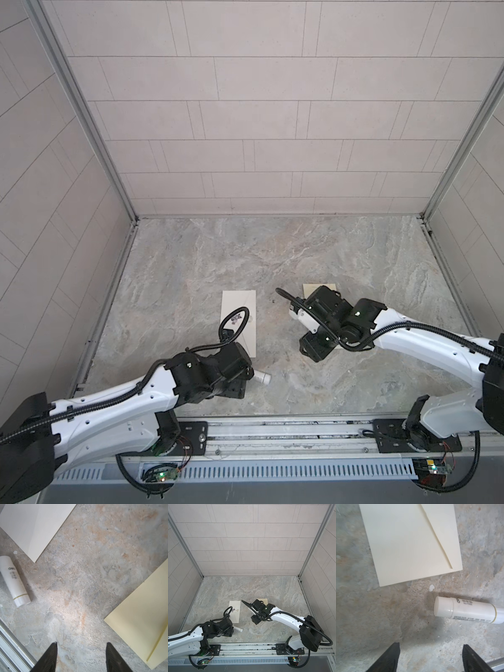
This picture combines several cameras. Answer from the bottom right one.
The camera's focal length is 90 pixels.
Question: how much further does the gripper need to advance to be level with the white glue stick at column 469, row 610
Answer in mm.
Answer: Estimated 32 millimeters.

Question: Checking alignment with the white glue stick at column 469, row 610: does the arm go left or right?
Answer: Should be right.

